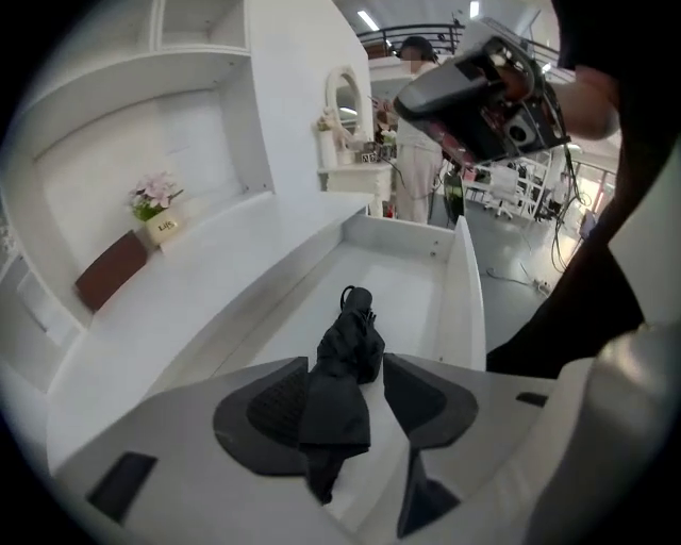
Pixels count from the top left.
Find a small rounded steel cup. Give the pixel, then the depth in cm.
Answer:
Not in frame
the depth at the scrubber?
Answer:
Not visible
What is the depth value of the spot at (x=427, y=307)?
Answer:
27.3 centimeters
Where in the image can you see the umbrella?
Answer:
(x=343, y=366)
